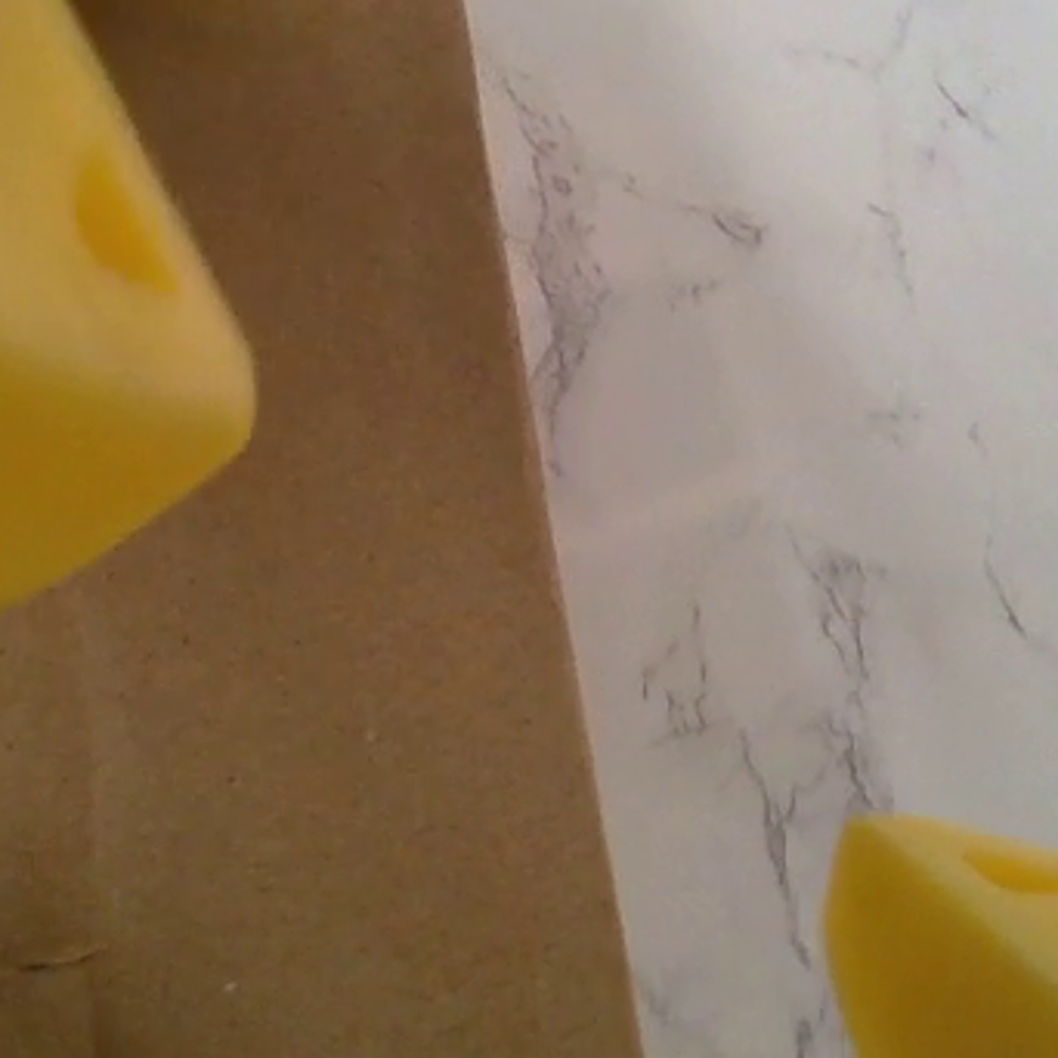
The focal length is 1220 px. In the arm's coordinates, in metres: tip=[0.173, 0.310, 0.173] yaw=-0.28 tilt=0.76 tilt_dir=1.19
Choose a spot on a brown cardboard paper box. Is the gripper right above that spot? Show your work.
Brown cardboard paper box: pixel (249, 805)
Spot straight below the gripper: (356, 870)
Offset right in the image ≈ -0.008 m
Offset up in the image ≈ 0.004 m
Image right, in the arm's axes = (cos(yaw), sin(yaw)) = (cos(-0.28), sin(-0.28)) = (0.961, -0.276)
Image up, in the arm's axes = (-sin(yaw), cos(yaw)) = (0.276, 0.961)
Move = offset right × image right + offset up × image up = -0.008 × (0.961, -0.276) + 0.004 × (0.276, 0.961) = (-0.007, 0.006) m
Goal = tip + move = (0.173, 0.310) + (-0.007, 0.006) = (0.166, 0.316) m
Distance to move = √((-0.007)² + 0.006²) = 0.009 m
Lined up (within 0.02 m)? 0.009 < 0.02, so yes
